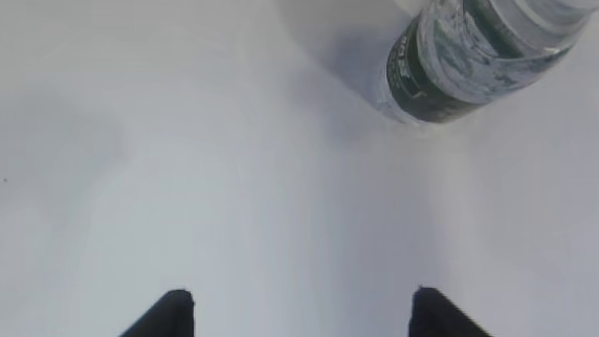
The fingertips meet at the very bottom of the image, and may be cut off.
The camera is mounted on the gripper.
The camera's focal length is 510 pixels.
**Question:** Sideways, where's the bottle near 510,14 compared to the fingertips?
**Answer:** right 7.4 centimeters

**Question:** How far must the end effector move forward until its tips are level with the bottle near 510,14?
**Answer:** 9.5 centimeters

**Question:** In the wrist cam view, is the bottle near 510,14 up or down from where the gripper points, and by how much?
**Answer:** up 6.5 centimeters

